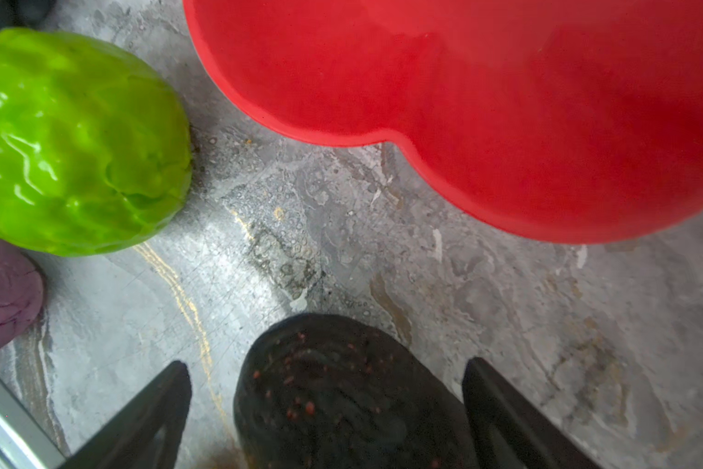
the bumpy green ball left or right of hand = left
the red fruit bowl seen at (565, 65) horizontal side vs hand = right
the red fruit bowl distance along gripper axis = 6 centimeters
the bumpy green ball vertical misalignment, end effector frame = 6 centimeters up
up/down move to align with the red fruit bowl (tool frame) = 8 centimeters up
